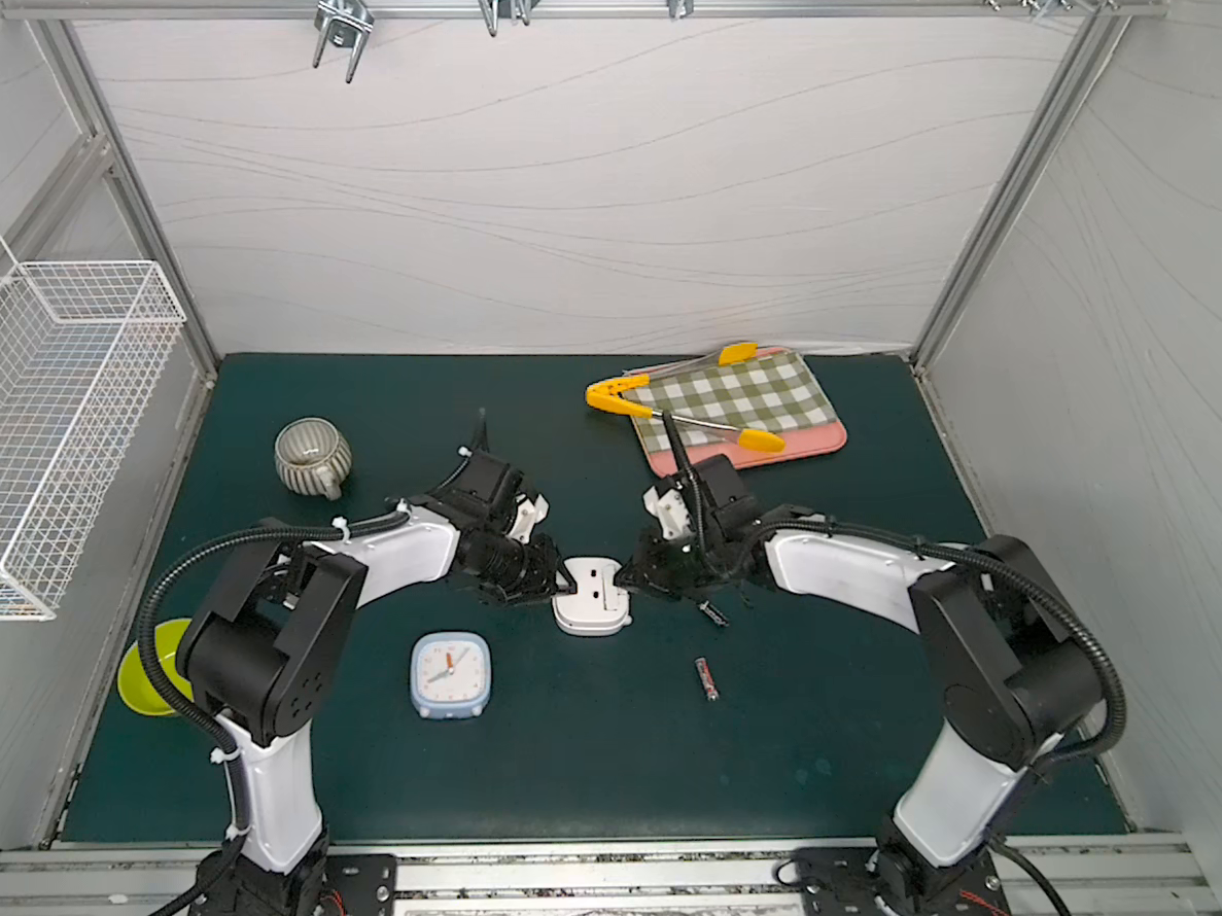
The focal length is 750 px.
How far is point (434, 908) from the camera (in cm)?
74.5
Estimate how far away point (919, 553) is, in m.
0.565
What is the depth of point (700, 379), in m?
1.193
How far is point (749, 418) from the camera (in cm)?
115.6
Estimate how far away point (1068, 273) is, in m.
0.954
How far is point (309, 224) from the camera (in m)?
1.063
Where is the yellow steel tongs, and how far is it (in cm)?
(603, 394), 115.3 cm
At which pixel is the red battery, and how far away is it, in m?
(704, 669), 0.892 m
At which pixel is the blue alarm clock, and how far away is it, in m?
(452, 671), 0.866 m
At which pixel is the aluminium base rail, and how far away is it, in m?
(24, 904), 0.758 m
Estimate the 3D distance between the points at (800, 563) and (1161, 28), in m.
0.726
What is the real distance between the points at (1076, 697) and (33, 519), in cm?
75.2
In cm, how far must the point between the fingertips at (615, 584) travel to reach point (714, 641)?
14.6
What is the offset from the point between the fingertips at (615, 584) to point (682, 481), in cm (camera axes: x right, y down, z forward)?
5.5, -13.8, -14.5
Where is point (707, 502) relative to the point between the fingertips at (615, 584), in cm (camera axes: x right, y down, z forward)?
7.8, -11.7, -16.2
